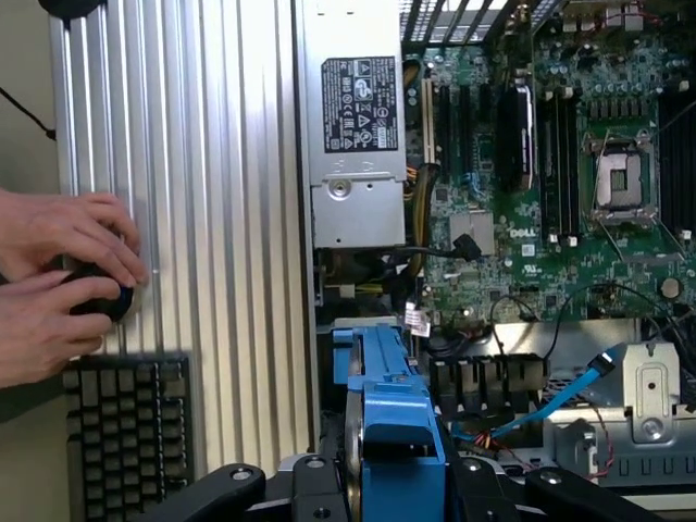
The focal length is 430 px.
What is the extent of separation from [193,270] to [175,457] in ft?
0.644

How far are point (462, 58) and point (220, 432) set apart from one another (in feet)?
1.562

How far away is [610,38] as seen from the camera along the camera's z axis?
1.400 ft

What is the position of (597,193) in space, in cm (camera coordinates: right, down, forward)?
(25.8, -7.5, 43.7)

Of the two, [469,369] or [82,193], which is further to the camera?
[82,193]

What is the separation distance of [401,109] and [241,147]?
0.756 feet

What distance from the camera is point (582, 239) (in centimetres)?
43.7

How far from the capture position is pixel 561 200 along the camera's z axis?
42.5cm

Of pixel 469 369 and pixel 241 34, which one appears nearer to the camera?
pixel 469 369

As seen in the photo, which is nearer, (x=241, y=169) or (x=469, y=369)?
(x=469, y=369)

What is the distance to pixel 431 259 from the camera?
44.3cm

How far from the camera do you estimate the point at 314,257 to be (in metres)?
0.314

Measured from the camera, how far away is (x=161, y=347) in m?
0.468

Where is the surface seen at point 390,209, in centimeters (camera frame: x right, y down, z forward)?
(3.0, -3.9, 29.5)

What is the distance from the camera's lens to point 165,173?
464 mm

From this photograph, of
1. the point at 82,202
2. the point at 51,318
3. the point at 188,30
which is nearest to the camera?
the point at 51,318

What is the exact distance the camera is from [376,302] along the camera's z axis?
1.237ft

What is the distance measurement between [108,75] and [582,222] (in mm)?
530

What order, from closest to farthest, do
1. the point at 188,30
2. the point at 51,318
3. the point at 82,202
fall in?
the point at 51,318 < the point at 82,202 < the point at 188,30

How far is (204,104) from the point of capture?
0.462m

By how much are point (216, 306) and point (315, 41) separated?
0.292m

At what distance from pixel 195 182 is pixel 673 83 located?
511mm

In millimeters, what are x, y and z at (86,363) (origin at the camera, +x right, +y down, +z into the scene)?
(-274, 103, 445)
